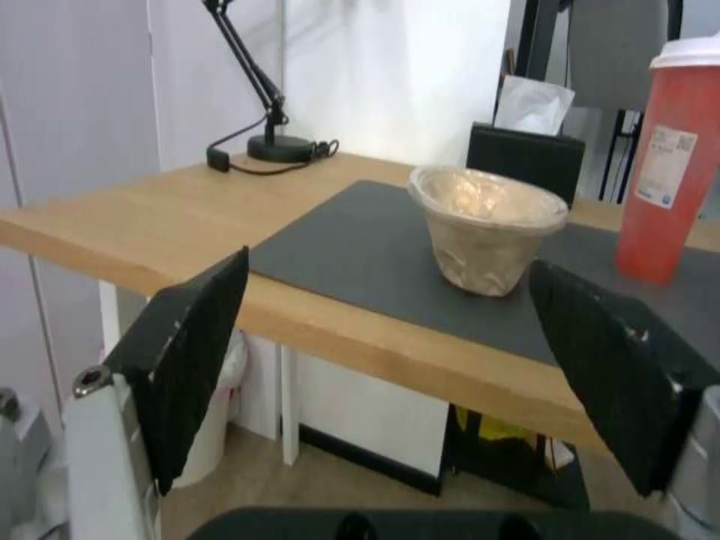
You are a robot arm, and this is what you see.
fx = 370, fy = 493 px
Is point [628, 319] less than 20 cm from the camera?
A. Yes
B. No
A.
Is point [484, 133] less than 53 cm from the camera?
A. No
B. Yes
A.
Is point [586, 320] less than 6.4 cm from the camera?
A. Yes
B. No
B.
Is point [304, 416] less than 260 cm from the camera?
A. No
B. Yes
B.
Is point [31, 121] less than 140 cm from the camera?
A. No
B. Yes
B.
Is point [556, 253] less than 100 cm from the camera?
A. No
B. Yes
B.
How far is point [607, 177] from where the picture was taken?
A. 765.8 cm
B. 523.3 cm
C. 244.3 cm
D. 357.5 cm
C.
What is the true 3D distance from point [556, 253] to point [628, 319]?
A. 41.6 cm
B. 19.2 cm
A.
